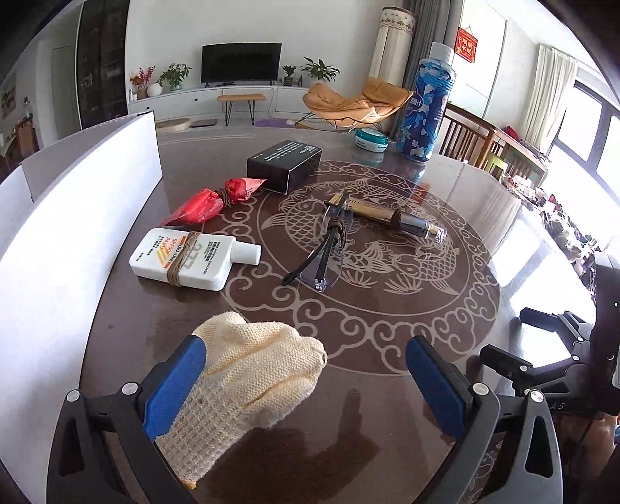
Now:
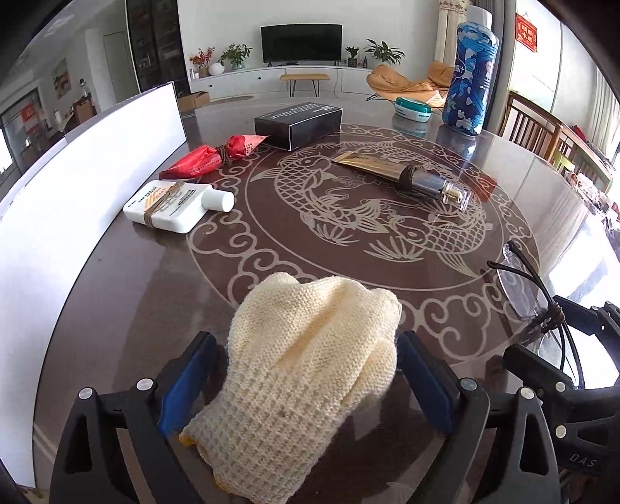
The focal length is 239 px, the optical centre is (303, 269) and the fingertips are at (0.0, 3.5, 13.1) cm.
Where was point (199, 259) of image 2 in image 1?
[248, 316]
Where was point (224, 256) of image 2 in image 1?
[274, 311]
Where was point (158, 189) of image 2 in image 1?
[167, 239]
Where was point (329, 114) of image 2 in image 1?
[315, 155]
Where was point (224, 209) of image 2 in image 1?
[255, 262]
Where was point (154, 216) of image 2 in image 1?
[182, 274]
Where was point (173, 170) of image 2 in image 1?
[182, 218]
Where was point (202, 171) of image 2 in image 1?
[206, 218]
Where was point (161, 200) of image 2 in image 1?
[182, 254]
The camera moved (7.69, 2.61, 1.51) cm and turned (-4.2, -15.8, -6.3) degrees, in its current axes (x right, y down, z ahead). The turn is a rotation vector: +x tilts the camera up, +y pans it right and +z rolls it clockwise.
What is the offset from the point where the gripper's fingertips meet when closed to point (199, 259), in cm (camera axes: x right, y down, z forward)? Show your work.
In image 1: (248, 316)
Lens distortion: small
Corrected for the turn = (248, 316) rotated by (4.2, 15.8, 6.3) degrees = (311, 294)
Disparity in x = 311 − 199 = 112 px
Pixels from centre = 311 − 303 = 8 px
Depth = (focal length × move right − pixels from centre × move ahead) ÷ disparity = (239 × 7.69 − 8 × 1.51) ÷ 112 = (1837.91 − 12.08) ÷ 112 = 1825.83 ÷ 112 = 16.3 cm
Right of the camera ≈ -7.6 cm
Down from the camera ≈ -0.7 cm
Offset = (right, down, depth) − fingertips = (-7.6, -0.7, 16.3) − (0.0, 3.5, 13.1) = (-7.6, -4.2, 3.2) cm
Between the fingers? no
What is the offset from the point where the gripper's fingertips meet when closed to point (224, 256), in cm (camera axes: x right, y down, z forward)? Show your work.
In image 1: (274, 311)
Lens distortion: small
Corrected for the turn = (274, 311) rotated by (4.2, 15.8, 6.3) degrees = (337, 293)
Disparity in x = 337 − 224 = 113 px
Pixels from centre = 337 − 303 = 34 px
Depth = (focal length × move right − pixels from centre × move ahead) ÷ disparity = (239 × 7.69 − 34 × 1.51) ÷ 113 = (1837.91 − 51.34) ÷ 113 = 1786.57 ÷ 113 = 15.8 cm
Right of the camera ≈ -5.5 cm
Down from the camera ≈ -0.9 cm
Offset = (right, down, depth) − fingertips = (-5.5, -0.9, 15.8) − (0.0, 3.5, 13.1) = (-5.5, -4.4, 2.7) cm
Between the fingers? no
